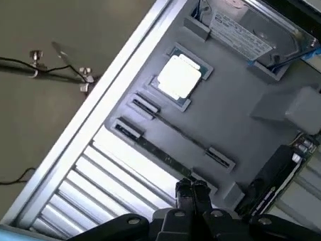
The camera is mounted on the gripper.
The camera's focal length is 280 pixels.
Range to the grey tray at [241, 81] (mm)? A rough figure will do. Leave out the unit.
336

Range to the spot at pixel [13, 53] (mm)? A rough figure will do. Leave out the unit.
1243

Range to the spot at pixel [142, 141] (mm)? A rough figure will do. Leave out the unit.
335

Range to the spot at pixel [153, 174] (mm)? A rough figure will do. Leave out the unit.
356

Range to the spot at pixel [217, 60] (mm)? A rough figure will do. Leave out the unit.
337

